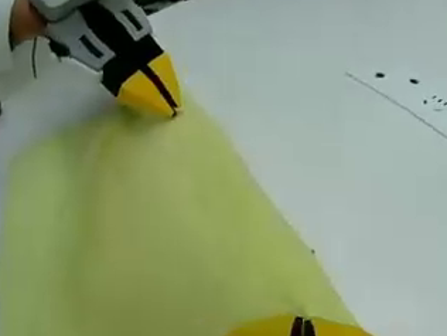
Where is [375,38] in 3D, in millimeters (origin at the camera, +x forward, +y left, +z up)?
(297, -172, 158)

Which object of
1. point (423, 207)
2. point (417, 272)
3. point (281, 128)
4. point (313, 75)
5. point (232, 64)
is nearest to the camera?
point (417, 272)

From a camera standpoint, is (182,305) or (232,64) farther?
(232,64)

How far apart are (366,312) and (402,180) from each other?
0.089m

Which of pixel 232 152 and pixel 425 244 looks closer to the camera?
pixel 425 244

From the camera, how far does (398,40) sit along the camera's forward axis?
288mm

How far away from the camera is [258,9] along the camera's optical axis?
428mm

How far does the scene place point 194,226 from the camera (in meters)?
0.177

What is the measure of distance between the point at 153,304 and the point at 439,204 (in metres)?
0.176

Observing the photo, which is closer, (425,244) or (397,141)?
(425,244)

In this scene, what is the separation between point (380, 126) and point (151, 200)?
0.565 feet

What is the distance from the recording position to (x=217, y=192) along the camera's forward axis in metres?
0.190

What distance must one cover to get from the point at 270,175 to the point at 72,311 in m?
0.156

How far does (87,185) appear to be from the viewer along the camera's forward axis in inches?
8.78

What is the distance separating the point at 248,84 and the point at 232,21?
0.632 ft

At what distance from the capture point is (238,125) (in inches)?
9.17

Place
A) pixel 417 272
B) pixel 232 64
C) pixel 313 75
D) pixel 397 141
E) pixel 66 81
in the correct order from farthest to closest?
pixel 66 81 → pixel 232 64 → pixel 313 75 → pixel 397 141 → pixel 417 272

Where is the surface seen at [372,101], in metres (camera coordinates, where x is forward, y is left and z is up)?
(0.219, -0.120, 0.057)

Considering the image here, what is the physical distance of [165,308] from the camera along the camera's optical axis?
14.3 cm

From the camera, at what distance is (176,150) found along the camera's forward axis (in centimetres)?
22.4

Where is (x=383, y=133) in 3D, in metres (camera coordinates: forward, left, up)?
(0.192, -0.115, 0.026)

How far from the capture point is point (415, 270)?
0.407ft
